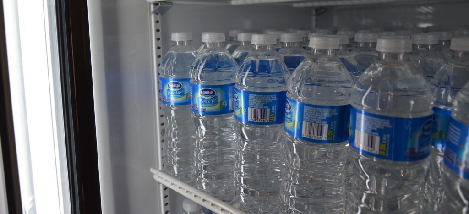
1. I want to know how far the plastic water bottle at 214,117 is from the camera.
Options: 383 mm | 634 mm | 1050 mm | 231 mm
634 mm
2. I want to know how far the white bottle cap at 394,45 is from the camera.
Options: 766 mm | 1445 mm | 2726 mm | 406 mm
406 mm
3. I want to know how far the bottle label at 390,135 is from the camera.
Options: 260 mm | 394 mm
394 mm
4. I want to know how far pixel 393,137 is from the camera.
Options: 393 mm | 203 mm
393 mm
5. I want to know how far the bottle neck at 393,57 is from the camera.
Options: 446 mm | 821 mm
446 mm
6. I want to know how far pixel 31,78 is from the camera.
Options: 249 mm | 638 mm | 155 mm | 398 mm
638 mm
